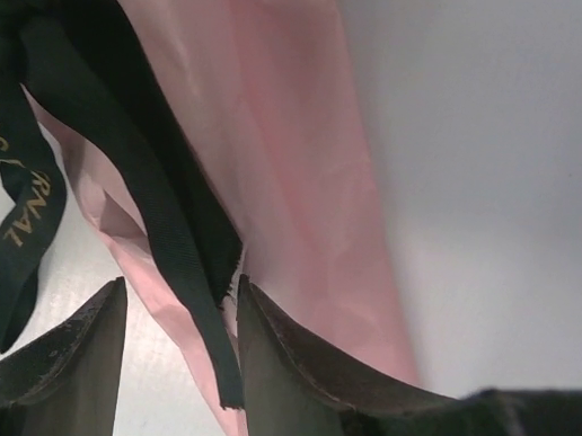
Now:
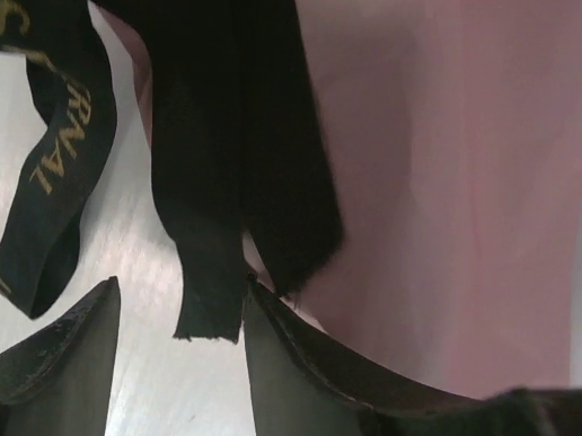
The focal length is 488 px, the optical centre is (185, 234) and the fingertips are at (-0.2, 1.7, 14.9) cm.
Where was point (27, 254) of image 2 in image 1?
[0, 296]
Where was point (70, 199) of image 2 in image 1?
[36, 250]
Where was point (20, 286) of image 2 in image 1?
out of view
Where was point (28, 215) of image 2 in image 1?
[2, 266]
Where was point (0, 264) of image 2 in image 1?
out of view
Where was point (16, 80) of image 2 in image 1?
out of view
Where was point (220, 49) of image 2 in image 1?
[127, 134]
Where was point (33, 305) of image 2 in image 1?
[3, 341]
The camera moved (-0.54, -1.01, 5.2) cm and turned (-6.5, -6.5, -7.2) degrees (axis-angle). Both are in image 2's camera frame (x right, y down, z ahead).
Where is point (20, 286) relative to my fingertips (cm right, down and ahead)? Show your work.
In image 1: out of view, so can't triangulate
Depth by eye ≈ 16.5 cm
Right of the camera = (x - centre x) * depth / focal length = (20 - 185) * 16.5 / 488 = -5.6 cm
Down from the camera = (y - centre y) * depth / focal length = (286 - 234) * 16.5 / 488 = 1.8 cm
Offset = (right, down, depth) - fingertips = (-5.6, 1.8, 16.5) - (-0.2, 1.7, 14.9) = (-5.4, 0.1, 1.6) cm
Between the fingers? no
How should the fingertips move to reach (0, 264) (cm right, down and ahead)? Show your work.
In image 1: out of view, so can't triangulate
Depth by eye ≈ 16.4 cm
Right of the camera = (x - centre x) * depth / focal length = (0 - 185) * 16.4 / 488 = -6.2 cm
Down from the camera = (y - centre y) * depth / focal length = (264 - 234) * 16.4 / 488 = 1.0 cm
Offset = (right, down, depth) - fingertips = (-6.2, 1.0, 16.4) - (-0.2, 1.7, 14.9) = (-6.0, -0.7, 1.5) cm
Between the fingers? no
